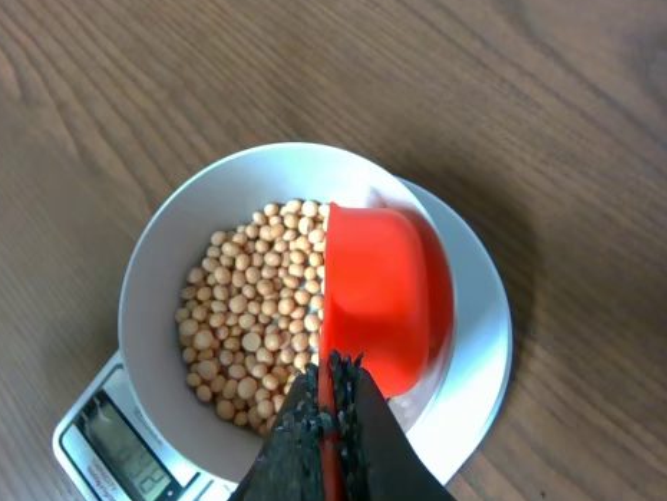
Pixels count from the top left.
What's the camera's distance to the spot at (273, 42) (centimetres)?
About 28.4 centimetres
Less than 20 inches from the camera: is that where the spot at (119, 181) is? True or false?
True
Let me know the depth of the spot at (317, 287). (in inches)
About 7.5 inches
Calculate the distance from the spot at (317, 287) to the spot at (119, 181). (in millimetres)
About 163 millimetres
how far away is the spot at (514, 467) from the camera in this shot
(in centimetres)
About 21.0 centimetres
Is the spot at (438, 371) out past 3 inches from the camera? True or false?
True
